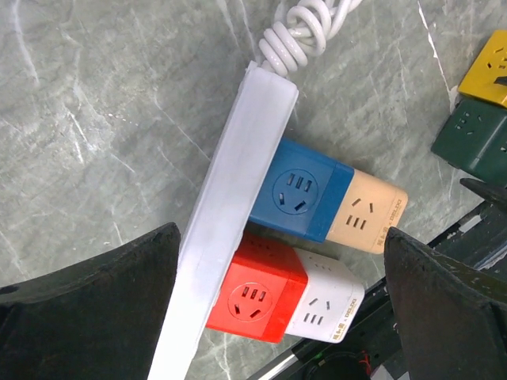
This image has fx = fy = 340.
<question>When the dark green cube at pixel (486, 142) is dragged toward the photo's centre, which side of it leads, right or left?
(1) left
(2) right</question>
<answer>(1) left</answer>
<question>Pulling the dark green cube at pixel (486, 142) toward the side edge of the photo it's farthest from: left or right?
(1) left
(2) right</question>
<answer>(1) left</answer>
